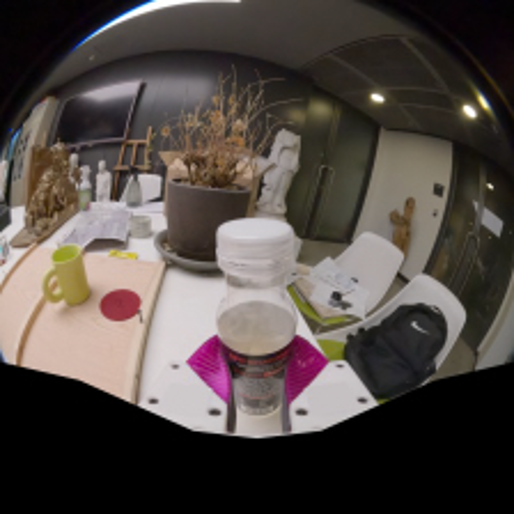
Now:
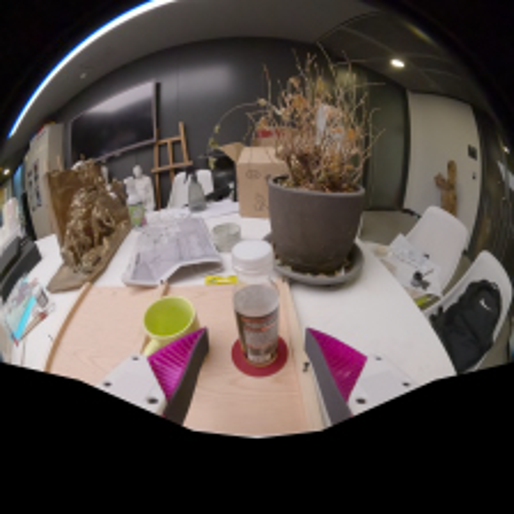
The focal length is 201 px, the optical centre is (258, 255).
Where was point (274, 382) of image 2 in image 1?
[119, 326]
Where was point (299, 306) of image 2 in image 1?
[167, 282]
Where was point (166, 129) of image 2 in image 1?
[136, 131]
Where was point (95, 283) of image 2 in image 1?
[40, 244]
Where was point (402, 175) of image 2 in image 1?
[355, 209]
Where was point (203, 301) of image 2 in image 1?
[100, 266]
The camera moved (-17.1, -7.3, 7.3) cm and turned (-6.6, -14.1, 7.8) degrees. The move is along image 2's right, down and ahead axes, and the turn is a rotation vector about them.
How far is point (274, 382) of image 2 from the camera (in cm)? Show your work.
Same point in image 1: (119, 326)
Lens distortion: too large to triangulate
Depth by eye ≈ 25.0 cm
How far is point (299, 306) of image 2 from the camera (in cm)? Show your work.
Same point in image 1: (167, 282)
Lens distortion: too large to triangulate
Depth by eye ≈ 38.3 cm
